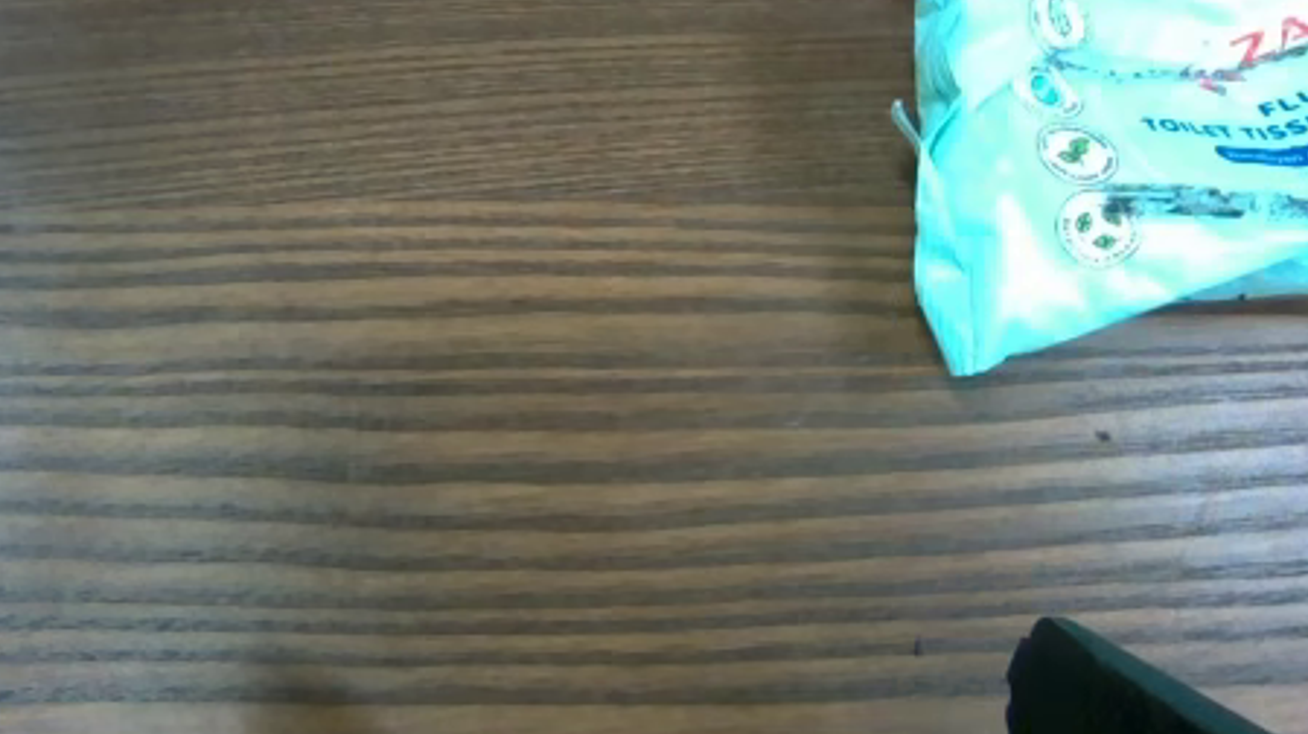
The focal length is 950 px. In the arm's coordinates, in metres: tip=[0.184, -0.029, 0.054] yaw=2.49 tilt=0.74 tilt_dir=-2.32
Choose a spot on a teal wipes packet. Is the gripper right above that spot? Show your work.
Teal wipes packet: pixel (1190, 132)
Spot straight below the gripper: (478, 652)
Error right in the image ≈ 0.129 m
Error up in the image ≈ 0.093 m
Image right, in the arm's axes = (cos(yaw), sin(yaw)) = (cos(2.49), sin(2.49)) = (-0.795, 0.606)
Image up, in the arm's axes = (-sin(yaw), cos(yaw)) = (-0.606, -0.795)
Move = error right × image right + error up × image up = 0.129 × (-0.795, 0.606) + 0.093 × (-0.606, -0.795) = (-0.159, 0.004) m
Target = tip + move = (0.184, -0.029) + (-0.159, 0.004) = (0.025, -0.025) m
Distance to move = √((-0.159)² + 0.004²) = 0.159 m
Lined up (within 0.02 m)? 0.159 ≥ 0.02, so no
